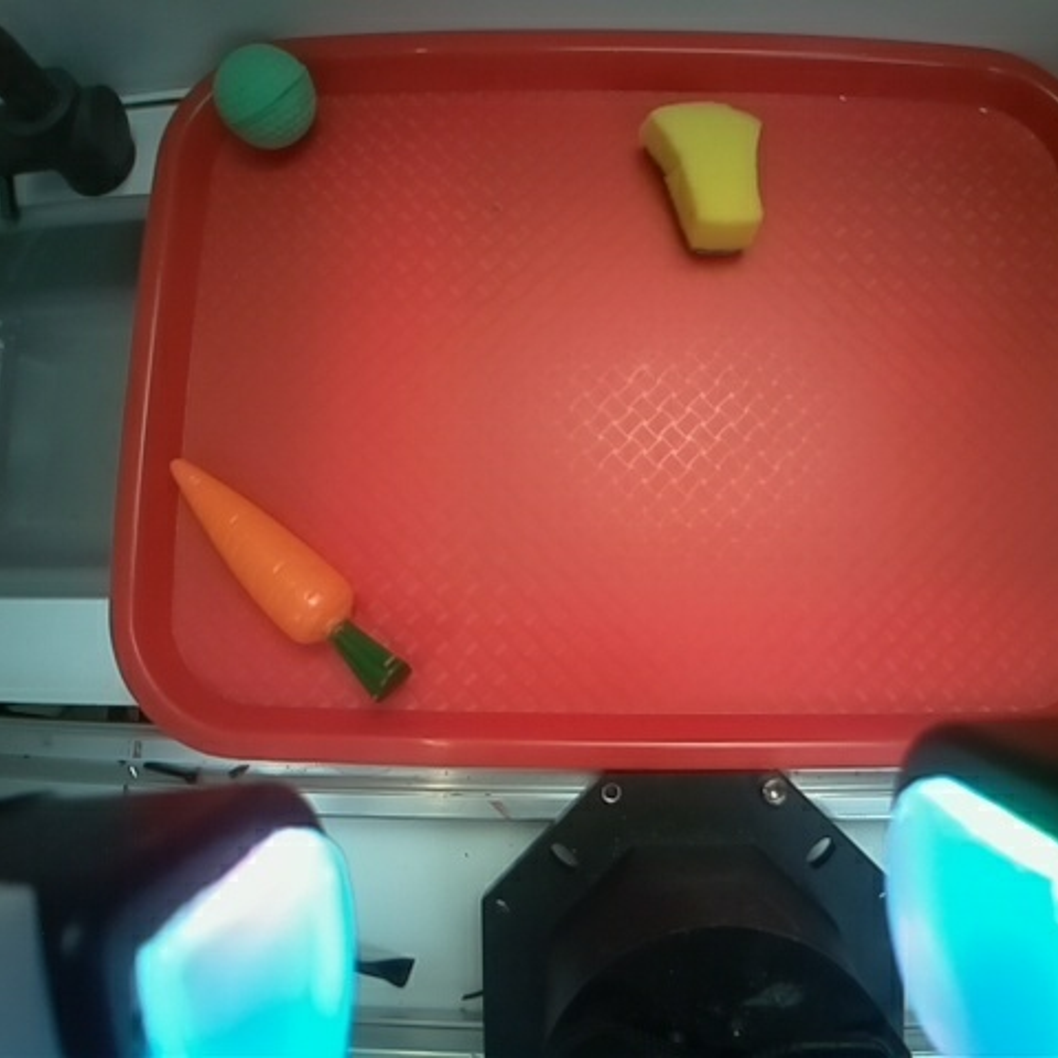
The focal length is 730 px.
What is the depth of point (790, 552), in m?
0.286
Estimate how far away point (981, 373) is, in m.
0.293
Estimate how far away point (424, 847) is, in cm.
27.6
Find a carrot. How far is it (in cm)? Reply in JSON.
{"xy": [270, 569], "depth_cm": 26.1}
